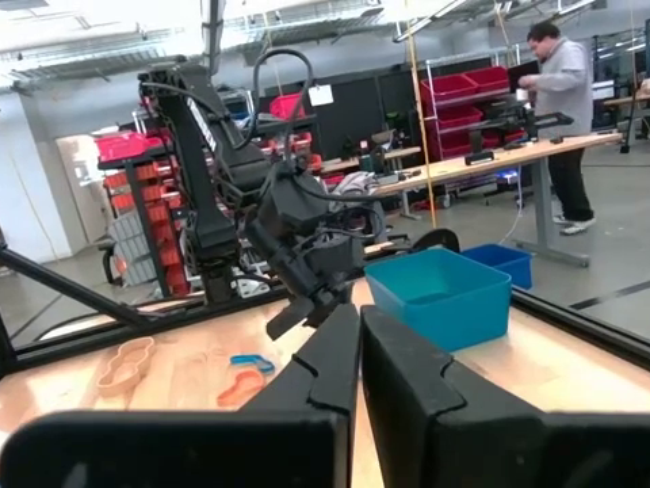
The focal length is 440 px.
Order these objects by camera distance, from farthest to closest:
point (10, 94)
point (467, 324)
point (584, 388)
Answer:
point (10, 94) > point (467, 324) > point (584, 388)

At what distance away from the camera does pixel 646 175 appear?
180.77 inches

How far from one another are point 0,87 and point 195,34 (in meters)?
2.156

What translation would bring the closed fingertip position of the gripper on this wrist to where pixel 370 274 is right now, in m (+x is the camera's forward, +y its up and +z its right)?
(0.518, -0.024, 0.057)

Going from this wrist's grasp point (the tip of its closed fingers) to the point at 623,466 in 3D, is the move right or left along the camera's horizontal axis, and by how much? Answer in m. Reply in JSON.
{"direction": "right", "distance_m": 0.016}

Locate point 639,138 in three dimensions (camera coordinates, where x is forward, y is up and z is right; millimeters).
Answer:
(5516, 1306, 3914)

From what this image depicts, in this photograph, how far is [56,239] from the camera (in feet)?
16.131

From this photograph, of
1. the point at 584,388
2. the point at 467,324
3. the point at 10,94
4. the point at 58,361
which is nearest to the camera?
the point at 584,388

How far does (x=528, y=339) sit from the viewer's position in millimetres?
483

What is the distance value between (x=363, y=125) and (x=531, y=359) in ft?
13.433

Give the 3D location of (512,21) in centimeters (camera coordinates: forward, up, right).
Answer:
(501.0, 253.1, 212.7)

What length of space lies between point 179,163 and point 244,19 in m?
4.594

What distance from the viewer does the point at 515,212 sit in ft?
12.871

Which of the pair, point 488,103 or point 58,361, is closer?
point 58,361

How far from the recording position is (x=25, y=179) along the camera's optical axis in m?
4.752

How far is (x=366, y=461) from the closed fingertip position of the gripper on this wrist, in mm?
289

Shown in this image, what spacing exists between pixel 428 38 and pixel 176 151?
5036mm

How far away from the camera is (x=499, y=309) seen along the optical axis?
0.499 m

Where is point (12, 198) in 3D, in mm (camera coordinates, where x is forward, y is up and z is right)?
(4751, 507, -3492)

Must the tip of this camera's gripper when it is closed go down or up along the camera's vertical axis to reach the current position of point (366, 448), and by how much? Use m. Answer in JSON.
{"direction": "down", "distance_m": 0.152}

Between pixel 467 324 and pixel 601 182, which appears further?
pixel 601 182

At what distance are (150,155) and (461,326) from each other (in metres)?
2.469

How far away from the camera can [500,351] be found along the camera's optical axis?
47.0 cm

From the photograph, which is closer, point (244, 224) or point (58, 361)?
point (244, 224)

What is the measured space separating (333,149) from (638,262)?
2.608 m

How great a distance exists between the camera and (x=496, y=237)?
3.293 m

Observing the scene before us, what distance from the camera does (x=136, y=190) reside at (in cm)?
259.6
